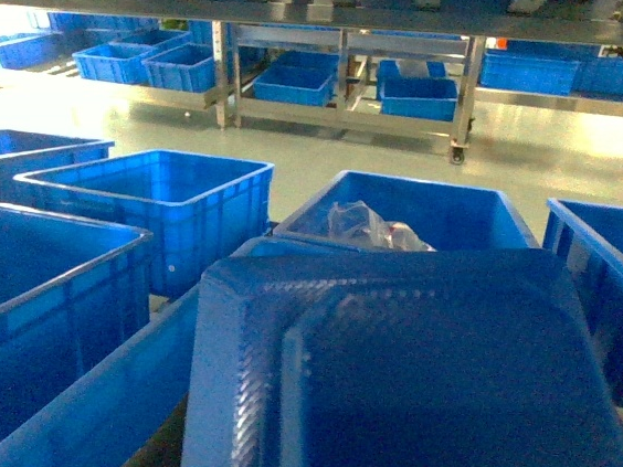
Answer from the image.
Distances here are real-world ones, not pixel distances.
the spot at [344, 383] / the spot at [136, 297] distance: 0.520 meters
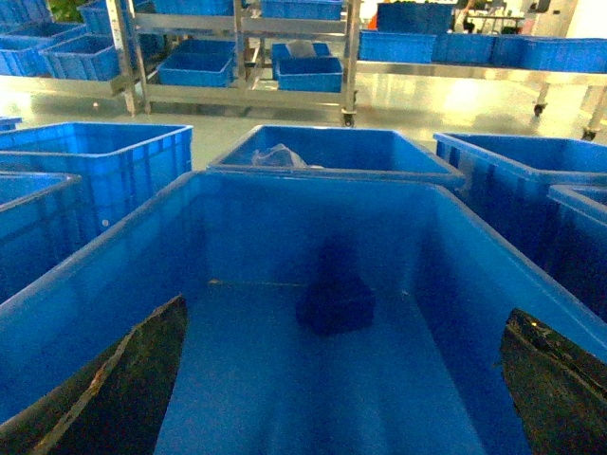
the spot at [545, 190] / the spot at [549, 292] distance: 0.323 meters
